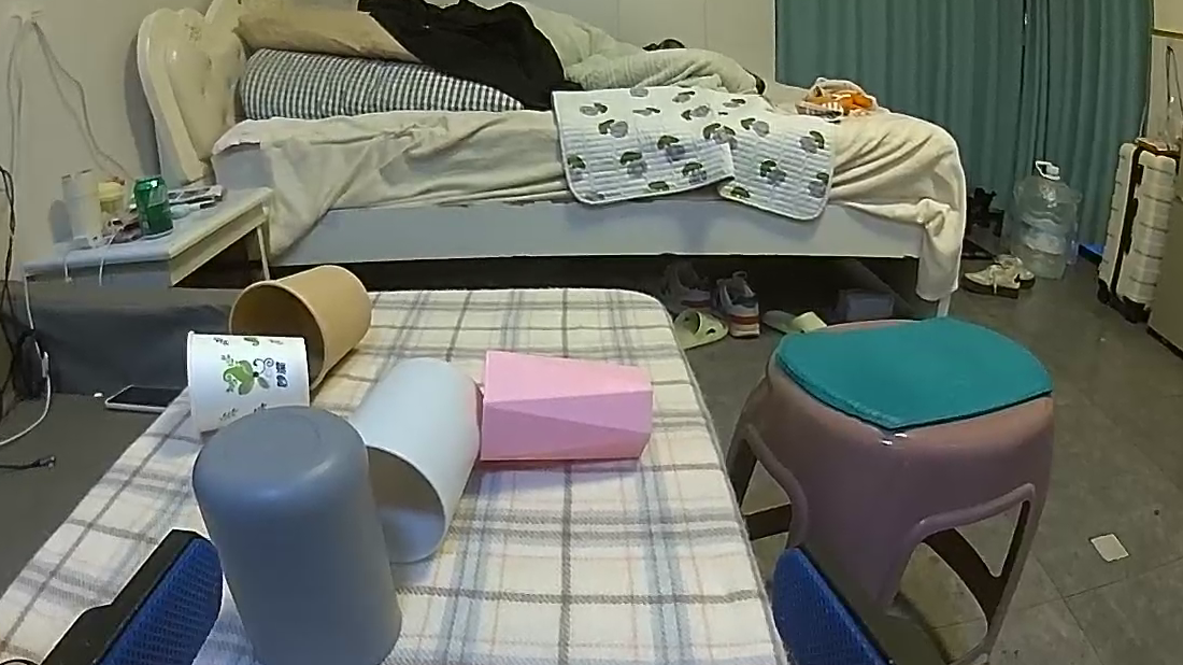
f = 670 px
- If you scatter-plot the objects' pixel coordinates on matplotlib's default y-up axes without inverting them, which of the light grey cup seen at (x=282, y=481) or the teal seat seen at (x=909, y=375) is plotted higher?
= the light grey cup
- Sorting objects by depth in ascending order, with depth measured from the camera, which comes last, the light grey cup seen at (x=282, y=481) or the brown cup seen at (x=317, y=307)?
= the brown cup
- If the teal seat seen at (x=909, y=375) drifted to the right in the image and the brown cup seen at (x=317, y=307) didn't move, would the two get closer horizontally?
= no
- If this photo were rotated 90 degrees clockwise, would the light grey cup seen at (x=282, y=481) be below or above the teal seat seen at (x=909, y=375)?
= above
